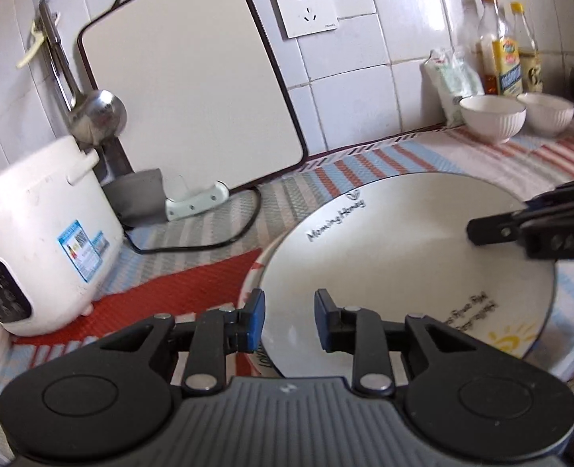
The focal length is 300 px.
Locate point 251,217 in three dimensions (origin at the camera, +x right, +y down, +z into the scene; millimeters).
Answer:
(-46, -20, 383)

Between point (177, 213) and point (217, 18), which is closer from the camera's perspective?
point (217, 18)

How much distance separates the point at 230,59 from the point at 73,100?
235mm

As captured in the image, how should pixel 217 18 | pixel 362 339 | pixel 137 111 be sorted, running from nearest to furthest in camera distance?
pixel 362 339, pixel 217 18, pixel 137 111

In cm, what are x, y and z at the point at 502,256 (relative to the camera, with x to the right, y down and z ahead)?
(14.7, 1.6, 16.4)

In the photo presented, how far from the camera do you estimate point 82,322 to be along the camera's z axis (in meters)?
0.297

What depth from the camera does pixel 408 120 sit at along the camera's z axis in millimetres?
487

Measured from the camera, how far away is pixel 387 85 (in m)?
0.449

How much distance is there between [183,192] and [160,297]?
0.197m

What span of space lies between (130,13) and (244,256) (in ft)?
1.299

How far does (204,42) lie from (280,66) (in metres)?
0.125

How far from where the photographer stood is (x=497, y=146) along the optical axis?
1.172ft

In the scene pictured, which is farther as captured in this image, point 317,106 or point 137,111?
point 317,106

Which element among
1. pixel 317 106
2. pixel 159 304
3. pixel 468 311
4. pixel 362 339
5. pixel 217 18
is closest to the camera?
pixel 362 339

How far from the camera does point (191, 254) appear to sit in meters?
0.350

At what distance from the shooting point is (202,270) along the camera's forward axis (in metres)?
0.321

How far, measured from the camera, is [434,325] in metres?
0.084

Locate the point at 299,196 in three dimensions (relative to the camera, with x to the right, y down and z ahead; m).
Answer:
(0.017, -0.050, 0.394)

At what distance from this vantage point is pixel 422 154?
398 mm

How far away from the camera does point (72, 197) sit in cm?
29.5

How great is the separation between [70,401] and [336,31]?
0.512m

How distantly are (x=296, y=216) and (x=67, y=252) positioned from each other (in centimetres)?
28.0

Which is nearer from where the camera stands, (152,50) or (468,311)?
(468,311)
